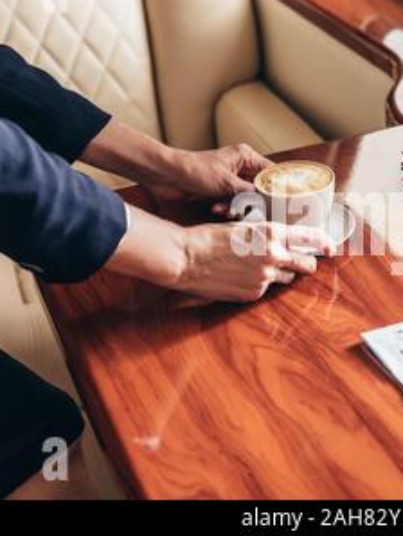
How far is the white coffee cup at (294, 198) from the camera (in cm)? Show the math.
Edges: (253, 184), (335, 184)
Real size ≈ 10.2 cm
Size in the image = 335 - 253 = 82 px
Focal length ≈ 840 px
Distance from the camera = focal length × real size / size in the image = 840 × 10.2 / 82 = 104.5 cm
